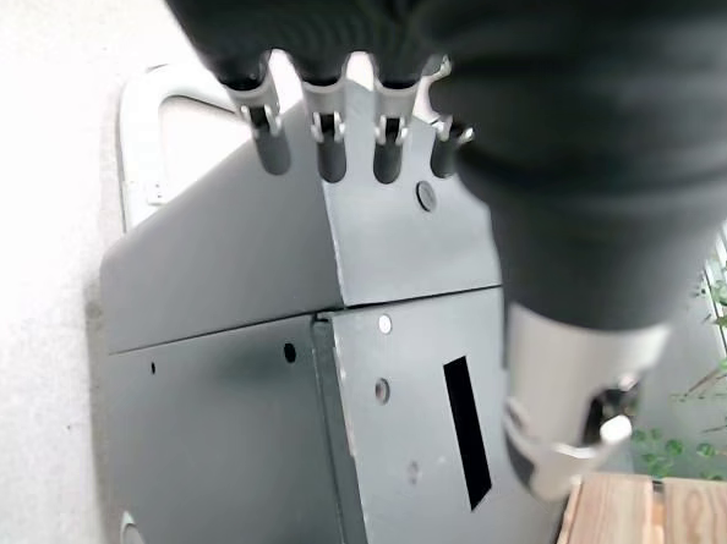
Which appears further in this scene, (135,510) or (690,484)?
(135,510)

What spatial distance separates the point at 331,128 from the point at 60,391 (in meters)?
0.516

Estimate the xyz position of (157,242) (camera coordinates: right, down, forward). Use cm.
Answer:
(-18.5, -2.6, 35.8)

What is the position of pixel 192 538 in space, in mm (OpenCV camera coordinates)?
(-132, 206, 288)

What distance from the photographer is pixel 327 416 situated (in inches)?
7.42

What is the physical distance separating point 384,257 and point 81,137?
22.38 inches

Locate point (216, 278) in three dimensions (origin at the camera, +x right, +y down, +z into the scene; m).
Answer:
(-0.106, 0.005, 0.281)

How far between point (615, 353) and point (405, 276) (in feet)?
0.575

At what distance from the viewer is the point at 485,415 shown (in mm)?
280

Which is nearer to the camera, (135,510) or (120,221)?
(135,510)

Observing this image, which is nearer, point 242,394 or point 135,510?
point 242,394

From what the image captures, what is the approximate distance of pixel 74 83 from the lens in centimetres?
59.5

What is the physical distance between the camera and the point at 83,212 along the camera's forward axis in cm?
54.9

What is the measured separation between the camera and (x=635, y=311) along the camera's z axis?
0.203 ft

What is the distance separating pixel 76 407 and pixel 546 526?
537mm

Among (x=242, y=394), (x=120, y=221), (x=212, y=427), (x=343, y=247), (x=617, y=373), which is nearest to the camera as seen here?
(x=617, y=373)

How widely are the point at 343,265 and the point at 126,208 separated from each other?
505 millimetres

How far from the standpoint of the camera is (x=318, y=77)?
0.371 ft

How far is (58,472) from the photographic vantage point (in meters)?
0.443

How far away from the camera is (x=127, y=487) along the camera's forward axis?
389mm

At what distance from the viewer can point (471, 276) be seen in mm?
316

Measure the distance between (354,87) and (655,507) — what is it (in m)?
0.430

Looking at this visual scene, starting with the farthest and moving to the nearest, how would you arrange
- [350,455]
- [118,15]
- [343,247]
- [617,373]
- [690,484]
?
[118,15] → [690,484] → [343,247] → [350,455] → [617,373]
